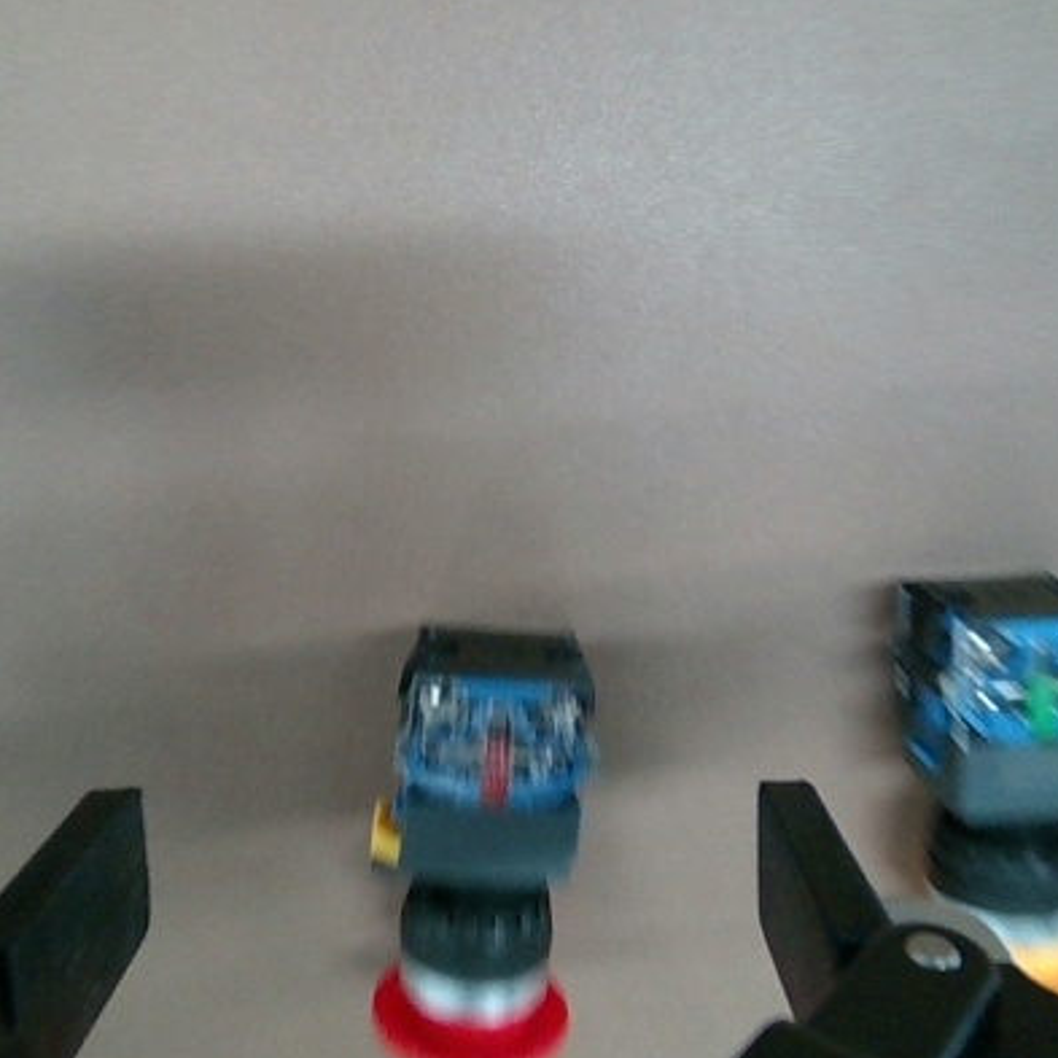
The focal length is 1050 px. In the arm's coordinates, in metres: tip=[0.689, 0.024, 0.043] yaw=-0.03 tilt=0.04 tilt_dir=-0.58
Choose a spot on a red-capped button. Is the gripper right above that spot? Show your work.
Red-capped button: pixel (488, 811)
Spot straight below the gripper: (454, 750)
Error right in the image: about 0.006 m
Error up in the image: about -0.012 m
Image right, in the arm's axes = (cos(yaw), sin(yaw)) = (cos(-0.03), sin(-0.03)) = (1.000, -0.030)
Image up, in the arm's axes = (-sin(yaw), cos(yaw)) = (0.030, 1.000)
Move = error right * image right + error up * image up = 0.006 * (1.000, -0.030) + (-0.012) * (0.030, 1.000) = (0.006, -0.012) m
Goal = tip + move = (0.689, 0.024) + (0.006, -0.012) = (0.695, 0.012) m
Distance to move = sqrt(0.006^2 + (-0.012)^2) = 0.013 m
Lined up (within 0.02 m)? 0.013 < 0.02, so yes
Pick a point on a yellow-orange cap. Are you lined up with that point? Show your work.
Yellow-orange cap: pixel (1056, 962)
Spot straight below the gripper: (454, 750)
Error right in the image: about 0.113 m
Error up in the image: about -0.048 m
Image right, in the arm's axes = (cos(yaw), sin(yaw)) = (cos(-0.03), sin(-0.03)) = (1.000, -0.030)
Image up, in the arm's axes = (-sin(yaw), cos(yaw)) = (0.030, 1.000)
Move = error right * image right + error up * image up = 0.113 * (1.000, -0.030) + (-0.048) * (0.030, 1.000) = (0.112, -0.051) m
Goal = tip + move = (0.689, 0.024) + (0.112, -0.051) = (0.801, -0.027) m
Distance to move = sqrt(0.112^2 + (-0.051)^2) = 0.123 m
Lined up (within 0.02 m)? 0.123 >= 0.02, so no
